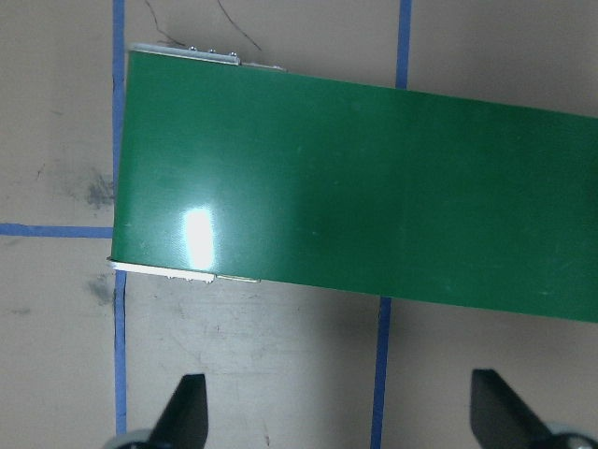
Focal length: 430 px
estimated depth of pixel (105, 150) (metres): 0.378
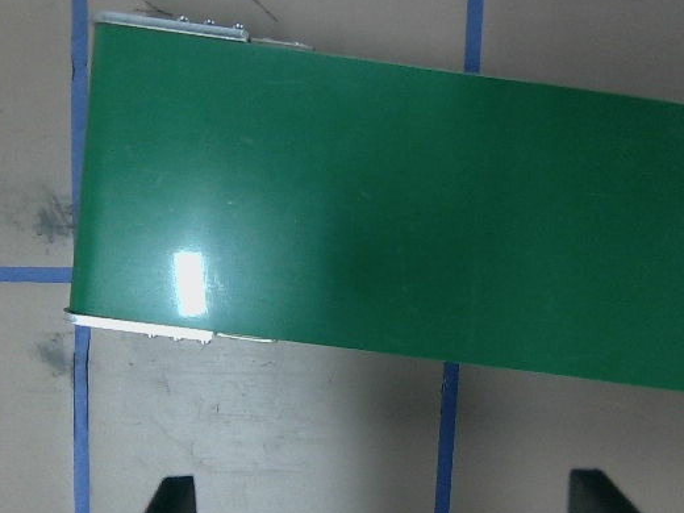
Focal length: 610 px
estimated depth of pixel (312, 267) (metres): 0.322
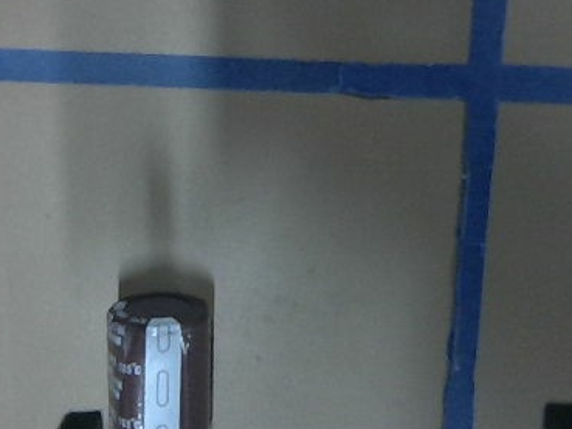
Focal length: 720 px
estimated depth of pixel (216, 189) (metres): 0.221
